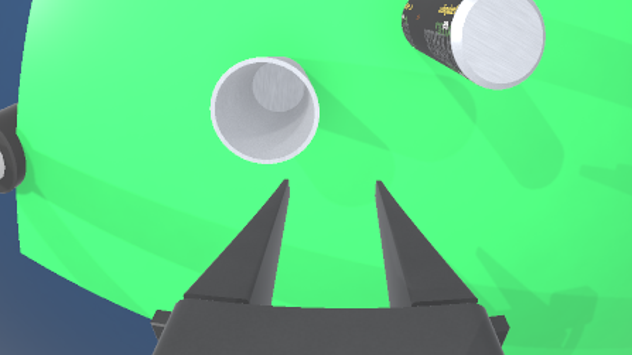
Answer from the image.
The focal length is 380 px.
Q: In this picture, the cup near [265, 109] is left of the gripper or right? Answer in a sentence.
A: The lateral correction needed for the cup near [265, 109] is to the left.
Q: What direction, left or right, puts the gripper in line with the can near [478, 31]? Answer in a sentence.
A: To bring the tool in line with the can near [478, 31], nudge it right.
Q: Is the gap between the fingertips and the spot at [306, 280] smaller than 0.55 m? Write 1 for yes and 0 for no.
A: 1
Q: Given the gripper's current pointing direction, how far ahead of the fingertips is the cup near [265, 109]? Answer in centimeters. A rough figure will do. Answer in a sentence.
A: The remaining forward travel before the fingers are even with the cup near [265, 109] is 14 cm.
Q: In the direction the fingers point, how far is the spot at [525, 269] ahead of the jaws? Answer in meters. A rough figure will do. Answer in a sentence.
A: The forward distance from the fingertips along the gripper's axis to the spot at [525, 269] is 0.15 m.
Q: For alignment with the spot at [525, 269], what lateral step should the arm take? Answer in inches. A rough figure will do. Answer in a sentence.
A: To line the gripper up with the spot at [525, 269], it needs to move 9 in right.
